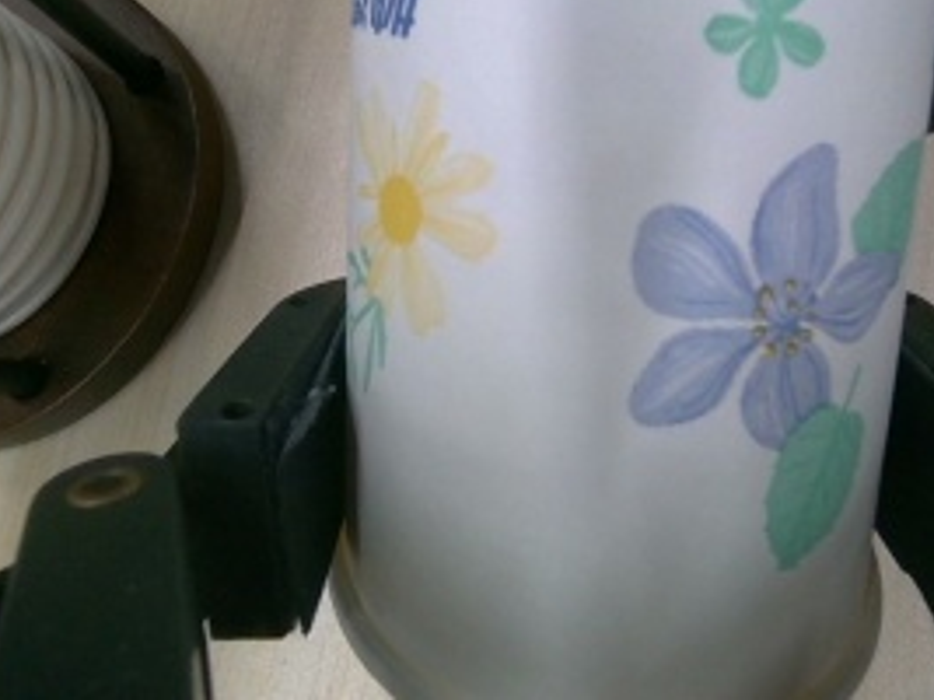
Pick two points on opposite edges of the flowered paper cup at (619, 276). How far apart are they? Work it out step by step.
Actual size ≈ 4.4 cm
Opposite edges: (352, 270), (901, 284)
Apparent size = √((901 − 352)² + (284 − 270)²) = 549 px
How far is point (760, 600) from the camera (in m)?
0.059
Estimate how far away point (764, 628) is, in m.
0.060
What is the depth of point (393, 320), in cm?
5.9
